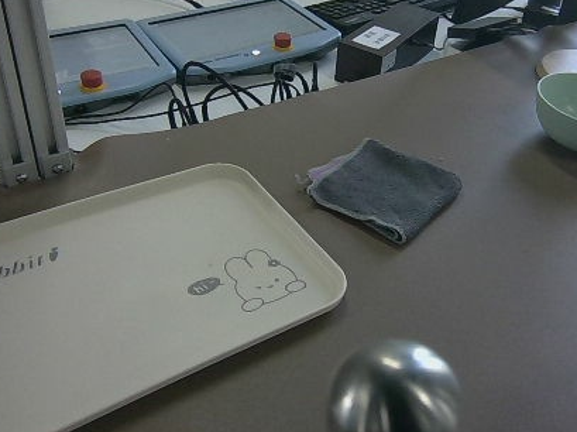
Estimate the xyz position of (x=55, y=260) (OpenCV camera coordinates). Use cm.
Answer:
(-19.4, 3.7, 56.7)

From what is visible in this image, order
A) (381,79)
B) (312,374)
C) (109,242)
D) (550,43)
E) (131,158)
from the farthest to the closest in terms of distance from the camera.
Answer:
1. (550,43)
2. (381,79)
3. (131,158)
4. (109,242)
5. (312,374)

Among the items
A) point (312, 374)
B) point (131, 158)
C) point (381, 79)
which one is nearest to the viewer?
point (312, 374)

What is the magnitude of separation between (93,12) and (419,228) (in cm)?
85.5

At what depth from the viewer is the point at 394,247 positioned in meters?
0.60

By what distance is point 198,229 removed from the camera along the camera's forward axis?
0.60m

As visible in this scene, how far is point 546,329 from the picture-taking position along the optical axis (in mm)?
531

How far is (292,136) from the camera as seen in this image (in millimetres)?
740

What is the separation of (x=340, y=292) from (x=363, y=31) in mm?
646

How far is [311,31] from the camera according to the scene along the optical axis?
1.14 m

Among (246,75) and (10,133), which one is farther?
(246,75)

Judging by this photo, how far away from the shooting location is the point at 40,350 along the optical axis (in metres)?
0.49

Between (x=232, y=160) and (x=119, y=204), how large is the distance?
5.09 inches

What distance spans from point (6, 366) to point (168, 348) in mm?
111

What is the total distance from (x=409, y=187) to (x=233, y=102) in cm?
35.3

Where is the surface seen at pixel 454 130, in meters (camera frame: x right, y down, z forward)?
(0.198, -0.102, 0.768)

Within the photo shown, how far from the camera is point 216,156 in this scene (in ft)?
2.30

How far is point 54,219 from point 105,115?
0.36m

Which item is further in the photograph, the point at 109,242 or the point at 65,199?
the point at 65,199

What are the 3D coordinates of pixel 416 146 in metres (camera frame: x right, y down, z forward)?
(0.146, -0.080, 0.739)

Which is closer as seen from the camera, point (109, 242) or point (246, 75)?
point (109, 242)

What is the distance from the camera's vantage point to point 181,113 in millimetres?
856

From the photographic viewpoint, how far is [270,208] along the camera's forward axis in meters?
0.62
